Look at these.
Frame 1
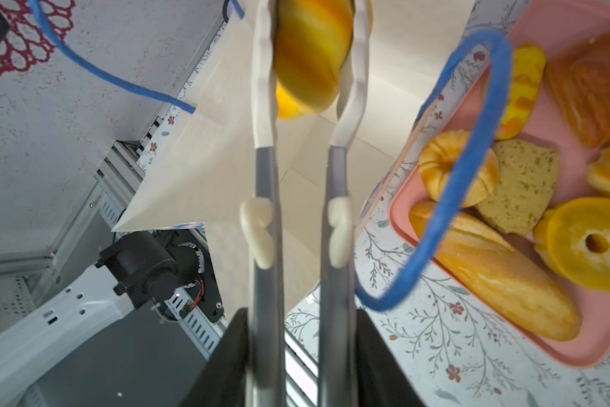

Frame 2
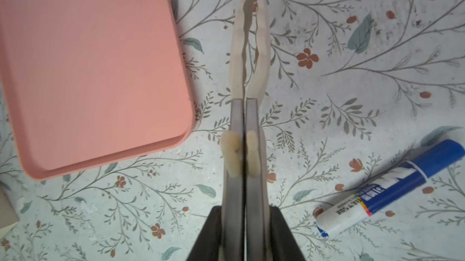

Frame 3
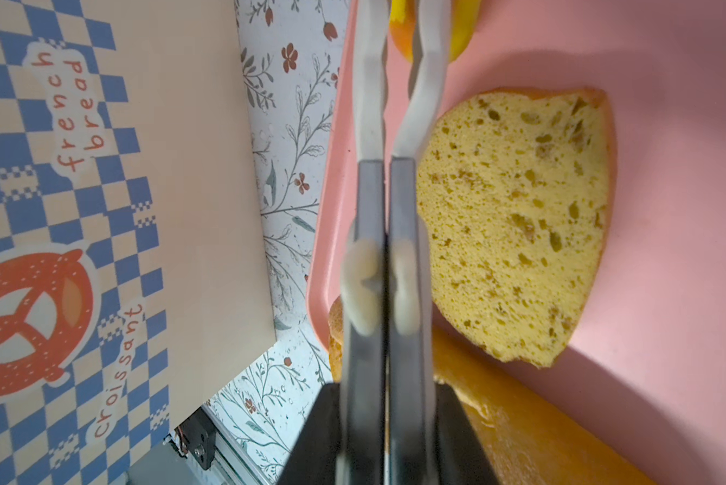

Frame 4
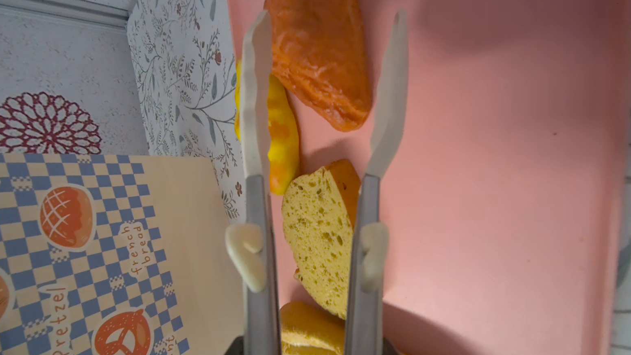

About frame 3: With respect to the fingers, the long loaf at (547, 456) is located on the right.
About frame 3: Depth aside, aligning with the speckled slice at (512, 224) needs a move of 5.3 cm to the right and 1.0 cm up.
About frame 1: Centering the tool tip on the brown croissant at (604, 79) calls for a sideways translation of 34.5 cm to the right.
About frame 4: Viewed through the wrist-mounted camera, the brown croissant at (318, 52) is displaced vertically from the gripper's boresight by 8.7 cm up.
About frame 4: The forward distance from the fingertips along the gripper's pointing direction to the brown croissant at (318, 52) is 12.2 cm.
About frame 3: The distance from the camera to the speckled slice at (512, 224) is 15.1 cm.
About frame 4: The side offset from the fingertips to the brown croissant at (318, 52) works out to 0.6 cm to the right.
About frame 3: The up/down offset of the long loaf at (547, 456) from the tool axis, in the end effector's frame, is 6.6 cm down.
